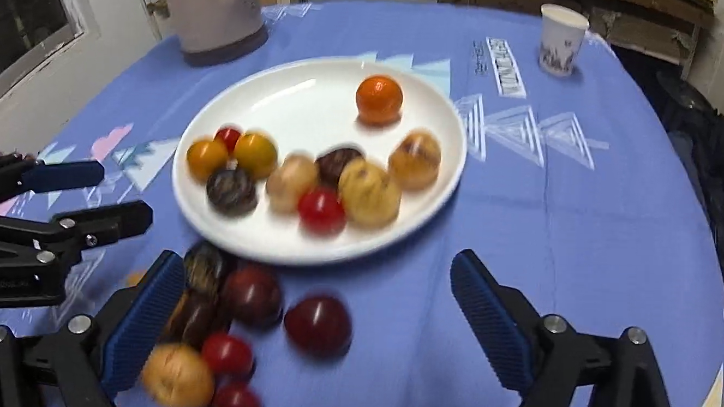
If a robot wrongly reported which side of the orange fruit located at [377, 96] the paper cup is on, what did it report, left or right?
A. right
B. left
B
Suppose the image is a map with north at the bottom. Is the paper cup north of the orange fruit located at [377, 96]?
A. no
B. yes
A
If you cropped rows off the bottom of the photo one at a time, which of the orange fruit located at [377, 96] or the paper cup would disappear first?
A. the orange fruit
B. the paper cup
A
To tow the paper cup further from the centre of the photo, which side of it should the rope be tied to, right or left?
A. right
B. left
A
